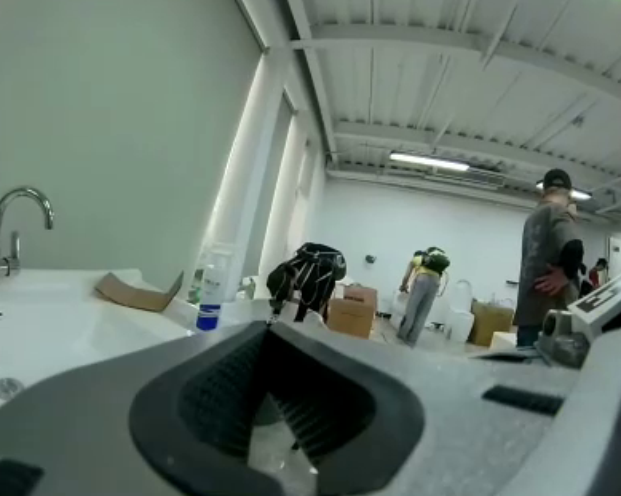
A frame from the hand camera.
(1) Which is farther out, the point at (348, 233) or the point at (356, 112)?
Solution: the point at (348, 233)
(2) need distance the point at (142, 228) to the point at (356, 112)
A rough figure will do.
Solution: 3.1 metres
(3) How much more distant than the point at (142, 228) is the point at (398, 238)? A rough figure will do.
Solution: 3.4 metres
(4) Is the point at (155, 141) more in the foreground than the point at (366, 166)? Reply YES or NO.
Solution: YES
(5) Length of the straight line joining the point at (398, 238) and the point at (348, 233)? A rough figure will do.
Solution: 0.9 metres
